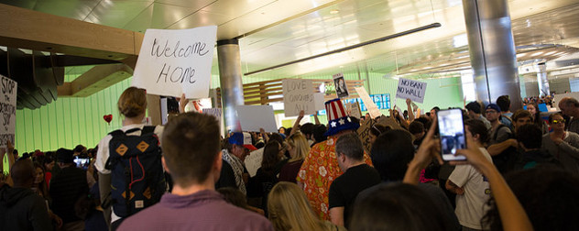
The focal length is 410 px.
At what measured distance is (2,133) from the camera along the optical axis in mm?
3828

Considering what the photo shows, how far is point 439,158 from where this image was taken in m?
1.58

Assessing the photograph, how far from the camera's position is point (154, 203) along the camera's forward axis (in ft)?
8.25

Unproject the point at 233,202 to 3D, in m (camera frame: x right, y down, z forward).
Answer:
(-0.34, 0.52, 2.46)

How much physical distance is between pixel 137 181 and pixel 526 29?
719 inches

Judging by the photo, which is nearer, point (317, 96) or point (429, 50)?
point (317, 96)

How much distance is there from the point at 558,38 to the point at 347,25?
13708 mm

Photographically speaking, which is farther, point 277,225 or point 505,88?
point 505,88

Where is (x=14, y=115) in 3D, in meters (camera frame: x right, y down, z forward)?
(-2.71, 0.00, 4.06)

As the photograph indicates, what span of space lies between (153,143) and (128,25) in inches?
327

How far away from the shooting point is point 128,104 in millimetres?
2627

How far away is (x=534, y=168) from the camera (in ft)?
4.52

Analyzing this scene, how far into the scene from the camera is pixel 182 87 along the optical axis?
11.3 feet

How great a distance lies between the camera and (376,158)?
2.29 meters

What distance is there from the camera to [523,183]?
4.37 feet

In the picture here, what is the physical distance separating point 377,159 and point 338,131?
5.73ft

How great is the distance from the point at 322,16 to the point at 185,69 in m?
8.13

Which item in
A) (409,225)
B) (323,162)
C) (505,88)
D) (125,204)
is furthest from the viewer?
(505,88)

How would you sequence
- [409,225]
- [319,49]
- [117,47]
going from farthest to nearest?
[319,49] > [117,47] > [409,225]

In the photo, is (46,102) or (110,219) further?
(46,102)

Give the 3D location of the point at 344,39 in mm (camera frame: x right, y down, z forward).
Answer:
(1965, -2724, 14867)

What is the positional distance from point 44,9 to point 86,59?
52.3 inches

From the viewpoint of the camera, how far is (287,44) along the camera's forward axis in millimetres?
14398
